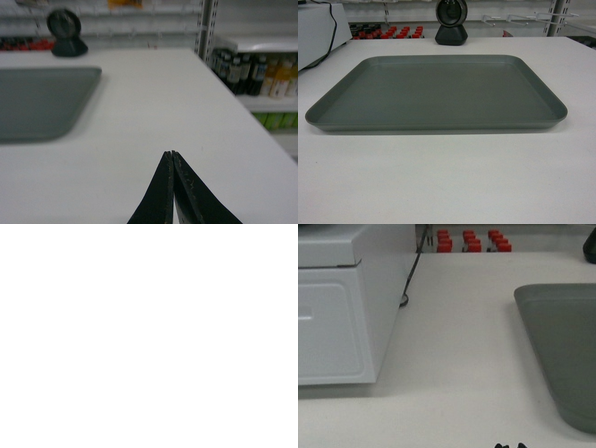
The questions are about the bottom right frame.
Query: Tell me how far into the scene the surface at [557, 371] sits, measured from the camera. Round it.
Result: 0.29 meters
Query: How far from the surface at [341, 385] is the surface at [431, 389]? Round it.
Result: 0.07 meters
Query: Is the surface at [354, 323] in excess of 0.5 meters from the lens? Reply YES or NO.
Result: NO
Query: Is the surface at [310, 427] farther from the camera than the surface at [431, 389], or is it the other way around?
Result: the surface at [431, 389]
Query: Okay, how far behind the surface at [302, 286] does the surface at [341, 385] sit? Round it.
Result: 0.06 meters
